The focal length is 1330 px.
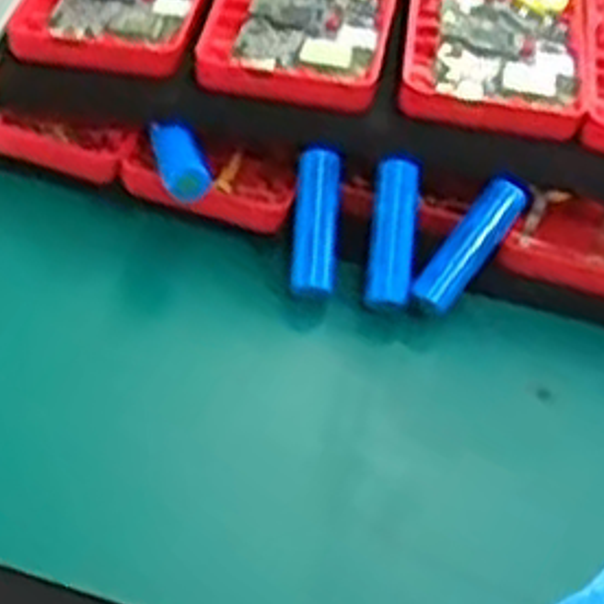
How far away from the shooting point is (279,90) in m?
0.455

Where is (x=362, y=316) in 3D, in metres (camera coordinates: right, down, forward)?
(0.020, 0.005, 0.456)

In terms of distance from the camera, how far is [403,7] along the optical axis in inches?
19.30

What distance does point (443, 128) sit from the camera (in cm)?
46.5

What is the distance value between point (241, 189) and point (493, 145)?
87mm

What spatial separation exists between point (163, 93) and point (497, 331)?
0.466 feet

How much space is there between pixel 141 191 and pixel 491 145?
121 millimetres

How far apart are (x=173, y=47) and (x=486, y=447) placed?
0.560ft

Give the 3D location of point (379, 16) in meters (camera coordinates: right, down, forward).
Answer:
(0.027, -0.100, 0.483)

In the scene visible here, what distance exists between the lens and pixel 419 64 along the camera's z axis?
46.9 centimetres

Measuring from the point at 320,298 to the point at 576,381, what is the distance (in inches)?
3.51

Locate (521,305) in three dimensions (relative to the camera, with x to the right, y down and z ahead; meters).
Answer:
(0.077, 0.002, 0.481)

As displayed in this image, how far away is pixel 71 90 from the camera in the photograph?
1.550 ft

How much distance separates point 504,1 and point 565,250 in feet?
0.313

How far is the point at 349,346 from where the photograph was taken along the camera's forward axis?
450mm

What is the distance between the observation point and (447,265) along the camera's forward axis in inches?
18.00

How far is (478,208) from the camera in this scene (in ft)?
1.511

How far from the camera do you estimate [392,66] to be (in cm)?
46.4
